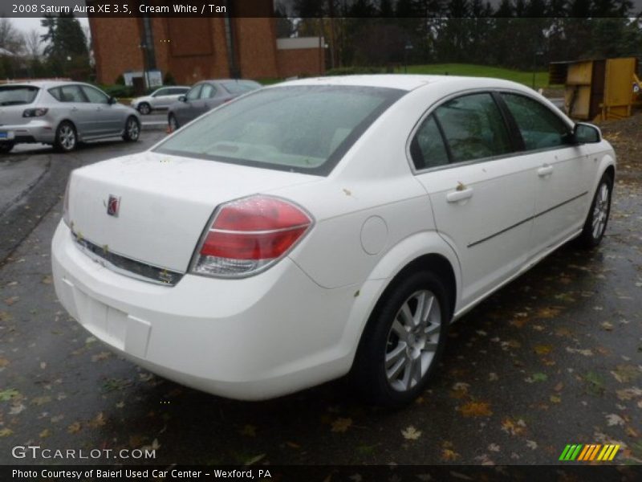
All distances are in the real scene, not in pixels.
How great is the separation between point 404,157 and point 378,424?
4.28 ft

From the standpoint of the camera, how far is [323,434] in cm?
272

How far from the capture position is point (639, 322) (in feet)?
12.5

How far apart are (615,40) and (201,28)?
35.3m

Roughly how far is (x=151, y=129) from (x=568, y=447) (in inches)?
743

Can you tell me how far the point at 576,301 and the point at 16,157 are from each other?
467 inches

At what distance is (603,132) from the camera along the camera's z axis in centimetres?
1375

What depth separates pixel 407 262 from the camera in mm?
2629

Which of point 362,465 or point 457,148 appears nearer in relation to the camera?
point 362,465

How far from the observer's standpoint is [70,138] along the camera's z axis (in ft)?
42.4

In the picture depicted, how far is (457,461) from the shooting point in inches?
98.8

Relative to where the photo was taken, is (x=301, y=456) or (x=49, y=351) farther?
(x=49, y=351)

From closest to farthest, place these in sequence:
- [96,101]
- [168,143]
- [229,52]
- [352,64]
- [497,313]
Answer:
[168,143] < [497,313] < [96,101] < [229,52] < [352,64]

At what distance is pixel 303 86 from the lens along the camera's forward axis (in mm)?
3467

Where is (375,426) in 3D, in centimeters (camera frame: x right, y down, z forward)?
(26, 89, 276)

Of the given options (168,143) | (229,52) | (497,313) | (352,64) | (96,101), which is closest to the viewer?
(168,143)

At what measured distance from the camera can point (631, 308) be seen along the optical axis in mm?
4035

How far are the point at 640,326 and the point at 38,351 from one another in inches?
153

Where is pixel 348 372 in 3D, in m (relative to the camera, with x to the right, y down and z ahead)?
(0.12, 0.59, 2.59)

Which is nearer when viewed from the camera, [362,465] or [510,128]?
[362,465]

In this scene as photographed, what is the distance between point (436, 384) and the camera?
3131mm

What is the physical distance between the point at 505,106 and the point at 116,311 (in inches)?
107

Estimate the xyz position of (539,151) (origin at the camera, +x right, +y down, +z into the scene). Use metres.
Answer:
(1.50, -0.61, 3.93)
